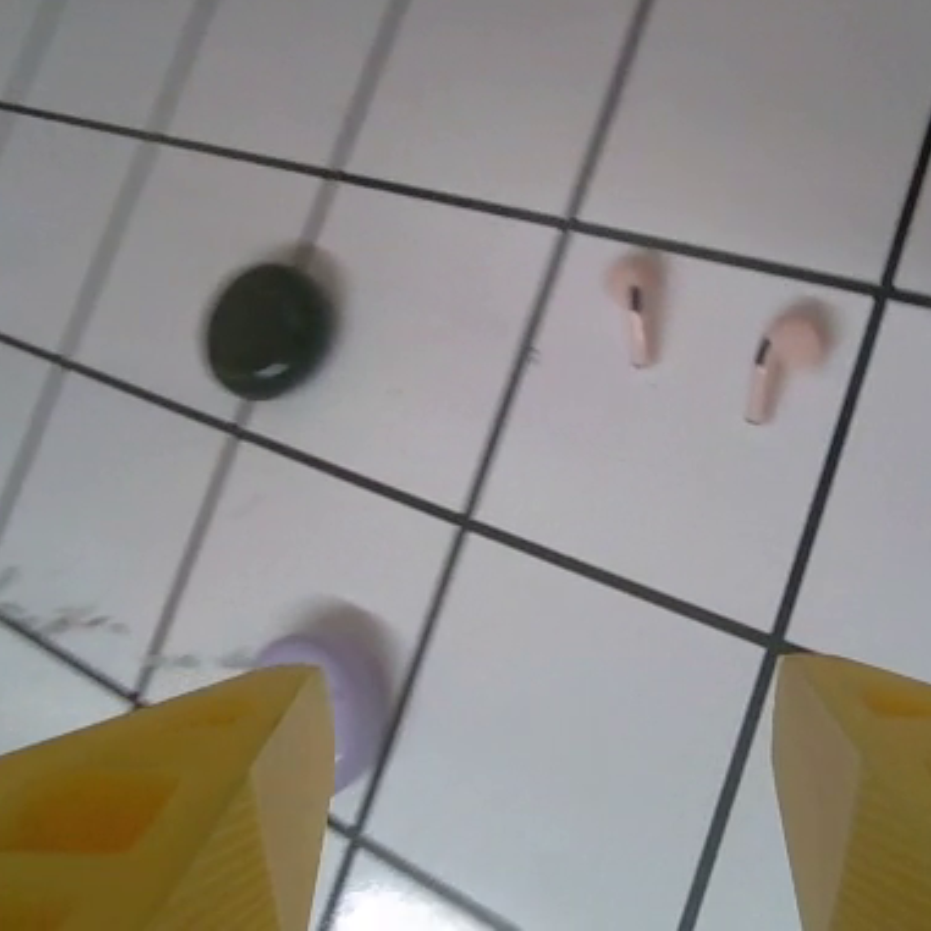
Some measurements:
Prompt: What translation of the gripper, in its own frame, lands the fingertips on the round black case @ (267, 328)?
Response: 3.6 inches left, 2.6 inches down and 9.1 inches forward

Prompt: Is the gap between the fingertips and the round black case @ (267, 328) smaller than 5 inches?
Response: no

